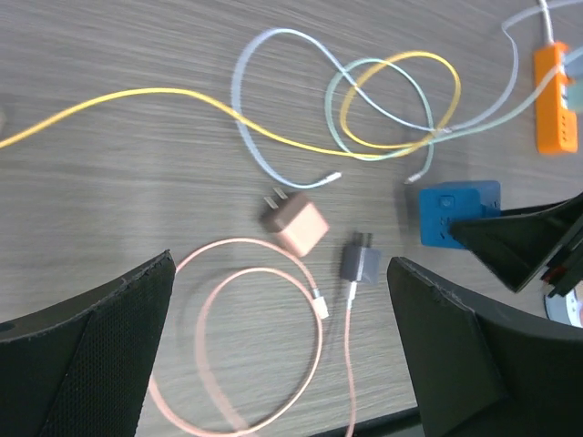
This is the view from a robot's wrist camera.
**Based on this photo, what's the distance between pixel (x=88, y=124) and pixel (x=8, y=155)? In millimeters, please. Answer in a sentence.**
The distance is about 54 mm.

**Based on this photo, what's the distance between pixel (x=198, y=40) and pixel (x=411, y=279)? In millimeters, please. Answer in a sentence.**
The distance is about 272 mm.

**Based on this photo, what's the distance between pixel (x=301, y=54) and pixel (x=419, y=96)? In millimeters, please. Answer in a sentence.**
The distance is about 160 mm.

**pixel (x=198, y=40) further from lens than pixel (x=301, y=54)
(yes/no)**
no

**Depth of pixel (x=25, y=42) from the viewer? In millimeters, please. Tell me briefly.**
242 mm or so.

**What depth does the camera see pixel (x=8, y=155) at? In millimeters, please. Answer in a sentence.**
It's roughly 235 mm from the lens.

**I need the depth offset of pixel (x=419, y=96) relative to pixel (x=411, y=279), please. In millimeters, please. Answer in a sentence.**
It's 293 mm deeper.

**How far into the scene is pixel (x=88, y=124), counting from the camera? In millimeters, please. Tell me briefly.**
Looks like 258 mm.

